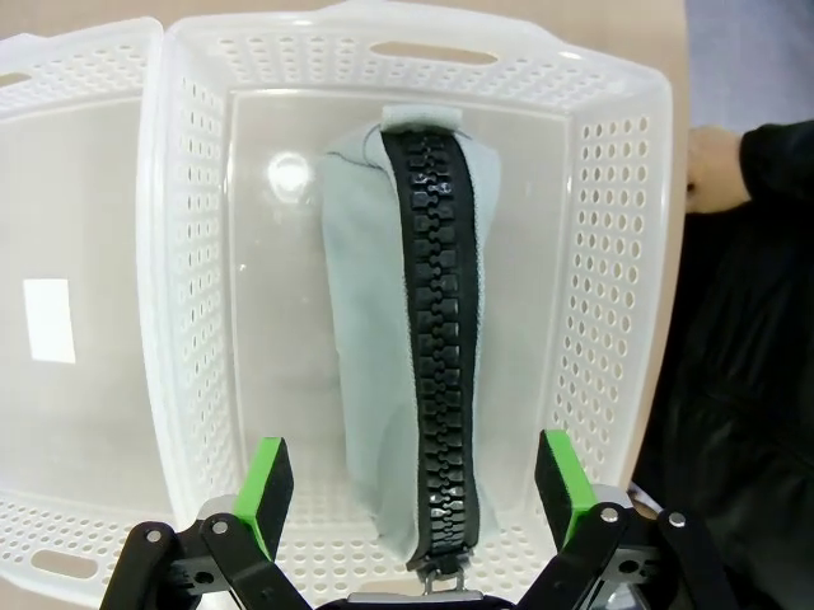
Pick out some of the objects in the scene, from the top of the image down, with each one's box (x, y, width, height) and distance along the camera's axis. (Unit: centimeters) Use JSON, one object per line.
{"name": "white plastic basket", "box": [139, 0, 533, 602], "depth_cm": 24.0}
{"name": "white plastic basket", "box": [0, 19, 170, 588], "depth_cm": 23.8}
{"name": "white paper", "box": [23, 278, 52, 85], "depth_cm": 21.2}

